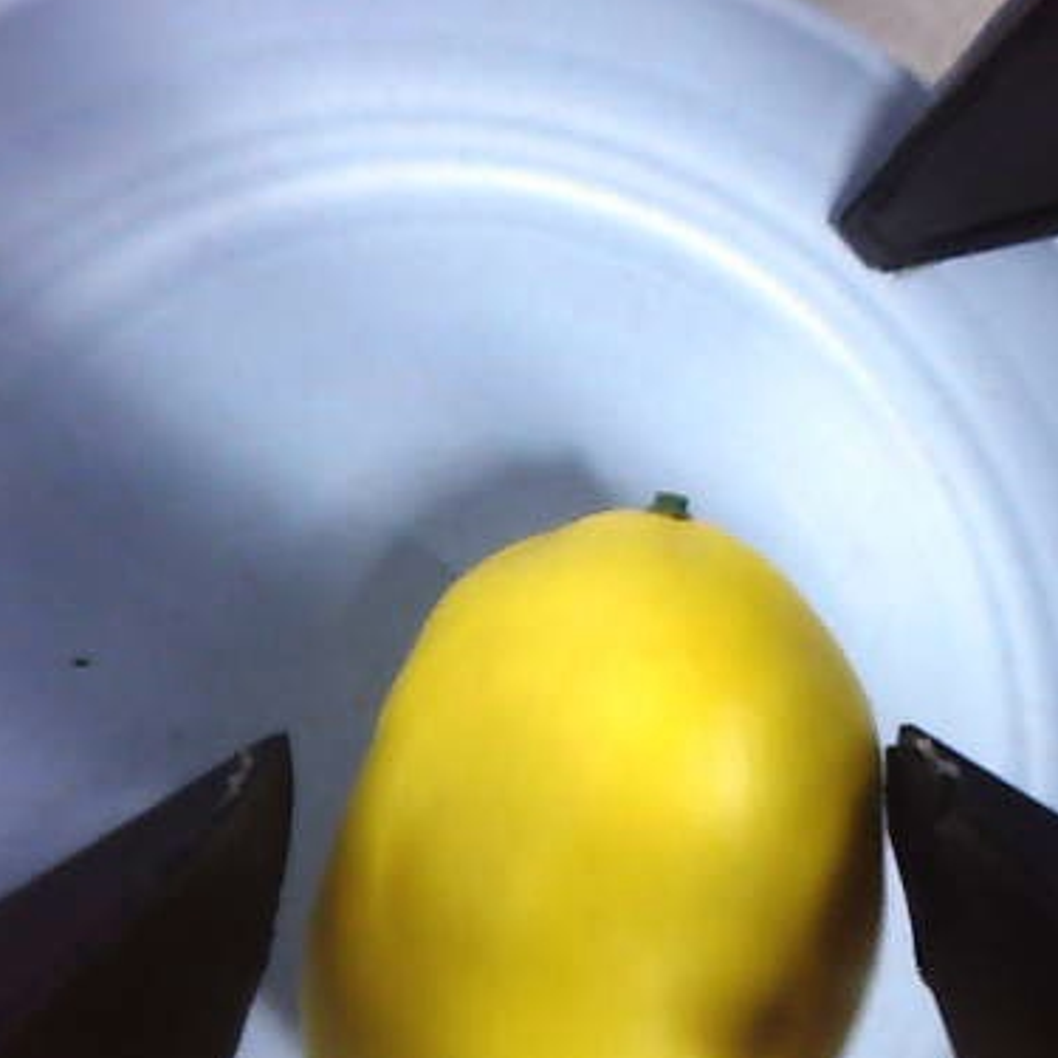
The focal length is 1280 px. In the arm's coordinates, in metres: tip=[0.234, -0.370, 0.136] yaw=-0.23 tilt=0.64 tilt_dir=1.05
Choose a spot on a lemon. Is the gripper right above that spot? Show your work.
Lemon: pixel (602, 856)
Spot straight below the gripper: (593, 773)
Offset right in the picture ≈ -0.004 m
Offset up in the picture ≈ -0.008 m
Picture right, in the arm's axes = (cos(yaw), sin(yaw)) = (cos(-0.23), sin(-0.23)) = (0.974, -0.228)
Picture up, in the arm's axes = (-sin(yaw), cos(yaw)) = (0.228, 0.974)
Move = offset right × picture right + offset up × picture up = -0.004 × (0.974, -0.228) + (-0.008) × (0.228, 0.974) = (-0.006, -0.007) m
Goal = tip + move = (0.234, -0.370) + (-0.006, -0.007) = (0.228, -0.377) m
Length of the move = √((-0.006)² + (-0.007)²) = 0.009 m
Lined up (within 0.02 m)? 0.009 < 0.02, so yes
